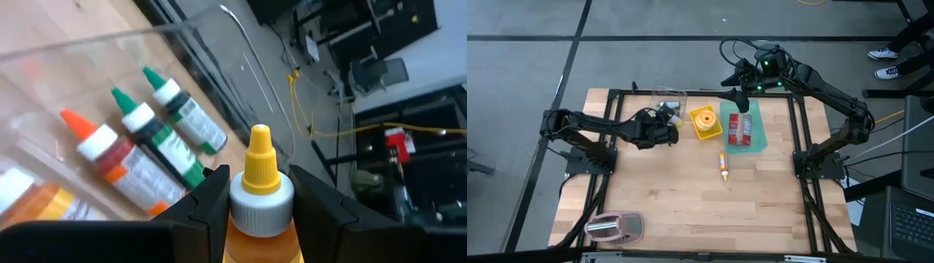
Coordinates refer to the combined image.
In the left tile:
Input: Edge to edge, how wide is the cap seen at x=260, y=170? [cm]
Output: approx. 2.3 cm
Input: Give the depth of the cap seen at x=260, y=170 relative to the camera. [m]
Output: approx. 0.085 m
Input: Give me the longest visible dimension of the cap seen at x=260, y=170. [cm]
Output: approx. 4.1 cm
